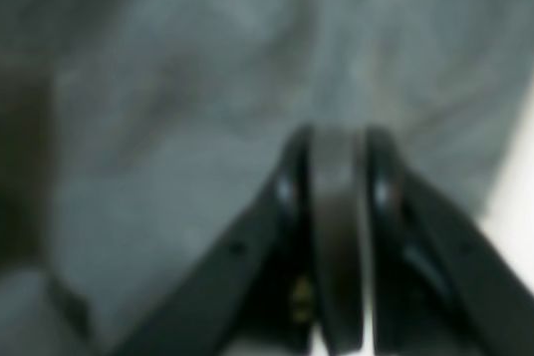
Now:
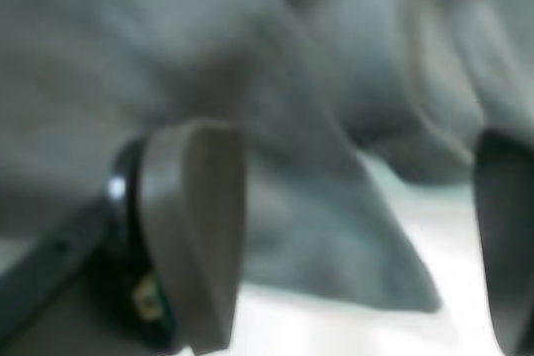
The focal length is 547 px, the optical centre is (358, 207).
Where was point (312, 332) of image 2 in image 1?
hidden
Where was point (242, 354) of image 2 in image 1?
hidden
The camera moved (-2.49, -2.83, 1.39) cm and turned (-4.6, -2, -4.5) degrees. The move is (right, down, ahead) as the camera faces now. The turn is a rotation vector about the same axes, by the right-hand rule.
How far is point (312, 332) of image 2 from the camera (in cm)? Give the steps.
In image 1: hidden, so can't triangulate
Depth ≈ 17.0 cm
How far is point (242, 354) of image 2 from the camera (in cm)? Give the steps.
In image 1: hidden, so can't triangulate
Depth ≈ 16.5 cm
